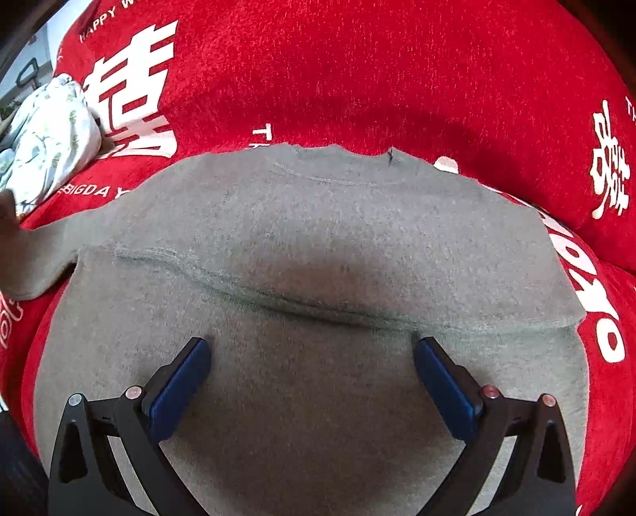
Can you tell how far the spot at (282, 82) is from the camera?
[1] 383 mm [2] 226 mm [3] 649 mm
[2]
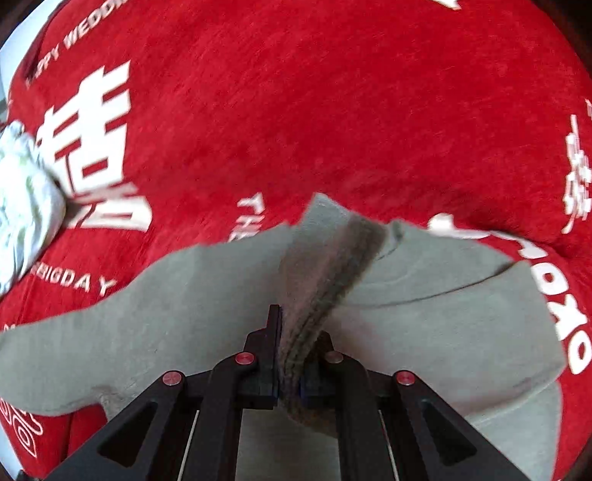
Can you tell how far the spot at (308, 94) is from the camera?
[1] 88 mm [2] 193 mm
[2]
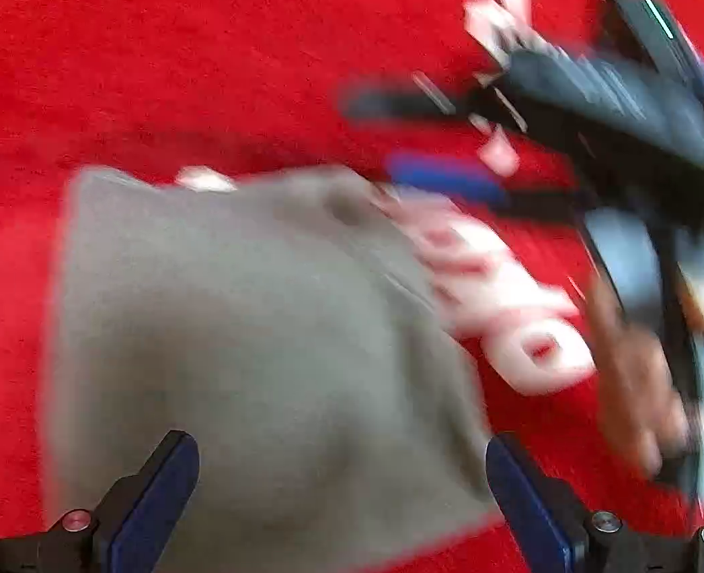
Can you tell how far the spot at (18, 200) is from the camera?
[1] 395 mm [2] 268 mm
[2]
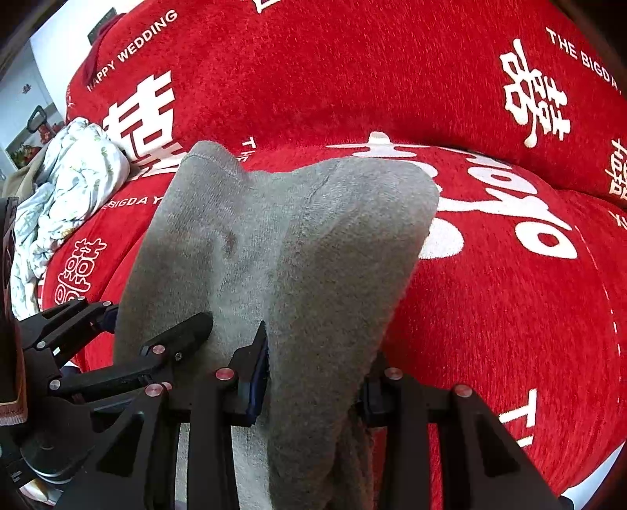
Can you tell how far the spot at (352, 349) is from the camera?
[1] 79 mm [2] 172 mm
[1]
